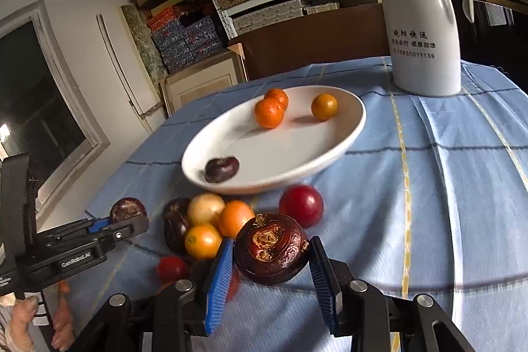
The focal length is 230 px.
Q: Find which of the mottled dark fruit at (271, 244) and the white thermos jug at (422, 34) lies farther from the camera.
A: That would be the white thermos jug.
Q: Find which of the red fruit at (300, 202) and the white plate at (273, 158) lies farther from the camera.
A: That would be the white plate.
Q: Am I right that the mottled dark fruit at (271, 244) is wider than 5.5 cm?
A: No
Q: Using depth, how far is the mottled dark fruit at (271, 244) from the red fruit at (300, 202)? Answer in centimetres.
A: roughly 7.6 cm
